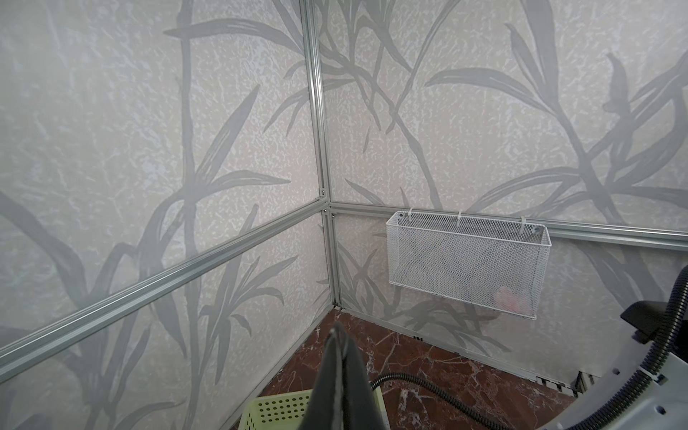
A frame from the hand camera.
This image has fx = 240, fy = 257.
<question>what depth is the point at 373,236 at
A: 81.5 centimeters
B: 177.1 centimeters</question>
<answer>A</answer>
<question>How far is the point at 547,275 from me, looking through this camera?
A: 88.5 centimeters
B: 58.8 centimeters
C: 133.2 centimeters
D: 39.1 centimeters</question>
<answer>B</answer>
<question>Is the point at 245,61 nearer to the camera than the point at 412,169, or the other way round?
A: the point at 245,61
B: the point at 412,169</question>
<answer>A</answer>
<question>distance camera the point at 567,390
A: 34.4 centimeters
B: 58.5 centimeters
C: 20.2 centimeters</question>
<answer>B</answer>
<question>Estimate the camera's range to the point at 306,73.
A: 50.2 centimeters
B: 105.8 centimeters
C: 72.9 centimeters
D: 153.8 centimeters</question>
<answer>C</answer>
